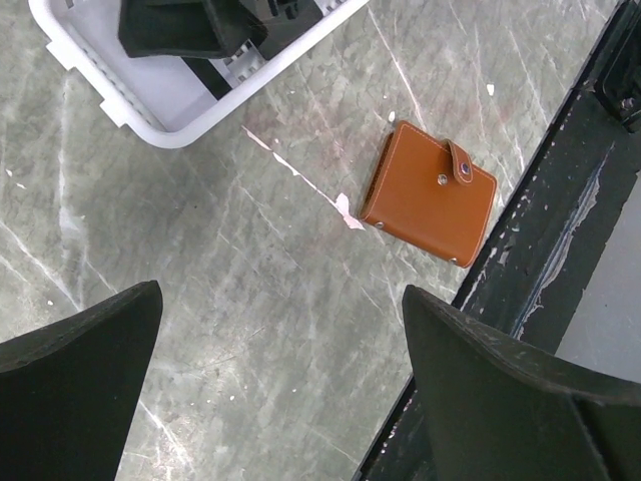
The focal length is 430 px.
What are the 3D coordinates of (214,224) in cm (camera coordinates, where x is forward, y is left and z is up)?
(27.7, 6.9, 1.0)

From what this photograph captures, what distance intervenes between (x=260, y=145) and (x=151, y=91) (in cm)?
7.5

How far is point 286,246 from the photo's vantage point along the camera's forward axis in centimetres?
29.9

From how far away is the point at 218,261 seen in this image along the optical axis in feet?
0.914

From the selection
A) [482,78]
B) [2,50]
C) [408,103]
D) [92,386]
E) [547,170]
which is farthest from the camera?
[547,170]

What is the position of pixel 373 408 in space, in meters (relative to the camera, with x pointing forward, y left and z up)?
(0.330, -0.040, -0.128)

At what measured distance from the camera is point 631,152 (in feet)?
1.490

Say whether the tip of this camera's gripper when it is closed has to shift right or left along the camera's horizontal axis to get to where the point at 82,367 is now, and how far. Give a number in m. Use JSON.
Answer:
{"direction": "left", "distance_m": 0.039}

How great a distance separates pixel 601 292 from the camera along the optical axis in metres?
0.437

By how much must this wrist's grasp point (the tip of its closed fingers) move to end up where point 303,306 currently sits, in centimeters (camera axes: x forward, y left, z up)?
(15.6, -0.2, -2.8)

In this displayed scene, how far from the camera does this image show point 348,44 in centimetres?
31.8

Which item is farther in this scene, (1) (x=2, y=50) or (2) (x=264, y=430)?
(2) (x=264, y=430)

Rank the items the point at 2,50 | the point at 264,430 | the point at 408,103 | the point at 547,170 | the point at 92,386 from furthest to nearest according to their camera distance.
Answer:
1. the point at 547,170
2. the point at 408,103
3. the point at 264,430
4. the point at 2,50
5. the point at 92,386

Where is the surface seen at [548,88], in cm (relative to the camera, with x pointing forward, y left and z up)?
(40.8, -21.0, 14.0)

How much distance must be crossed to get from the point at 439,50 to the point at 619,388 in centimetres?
33.9

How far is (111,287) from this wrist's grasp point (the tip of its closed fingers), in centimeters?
15.1

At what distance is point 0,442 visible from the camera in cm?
6.7

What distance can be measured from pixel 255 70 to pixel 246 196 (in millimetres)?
82

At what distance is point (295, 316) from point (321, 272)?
0.036 meters

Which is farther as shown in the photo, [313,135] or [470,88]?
[470,88]

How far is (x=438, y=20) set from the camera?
353mm

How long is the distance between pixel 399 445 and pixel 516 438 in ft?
0.969

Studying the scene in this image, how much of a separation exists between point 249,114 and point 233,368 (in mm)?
169

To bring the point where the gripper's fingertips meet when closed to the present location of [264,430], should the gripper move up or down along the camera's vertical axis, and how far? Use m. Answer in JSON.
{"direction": "down", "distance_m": 0.112}

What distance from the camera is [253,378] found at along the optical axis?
290 mm

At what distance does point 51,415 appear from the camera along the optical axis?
8.1 cm
